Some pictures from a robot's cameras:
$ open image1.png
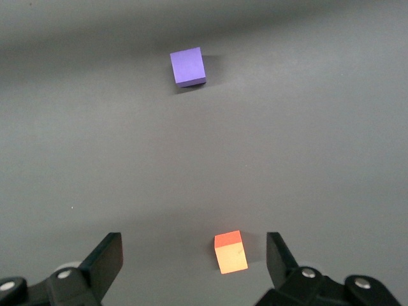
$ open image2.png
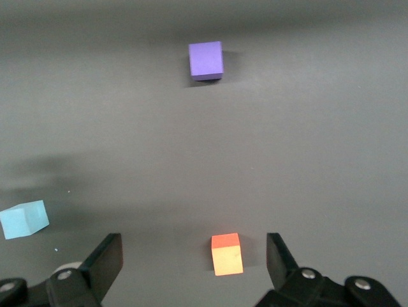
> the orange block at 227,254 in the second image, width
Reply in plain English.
About 2.5 inches, judging by the image.
